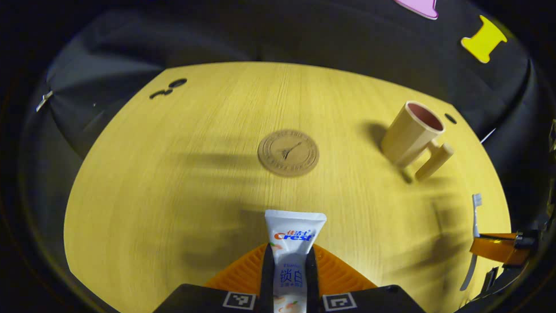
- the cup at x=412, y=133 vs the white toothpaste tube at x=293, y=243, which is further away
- The cup is the more distant one.
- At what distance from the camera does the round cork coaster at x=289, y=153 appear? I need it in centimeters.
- About 26.7 centimeters.
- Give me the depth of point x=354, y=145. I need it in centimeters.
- I'd say 28.7 centimeters.
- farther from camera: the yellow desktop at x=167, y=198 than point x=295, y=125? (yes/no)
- no
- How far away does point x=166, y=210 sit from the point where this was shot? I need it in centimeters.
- The depth is 19.7 centimeters.
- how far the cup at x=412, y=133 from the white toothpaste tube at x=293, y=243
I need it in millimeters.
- About 219 millimeters, straight-line.
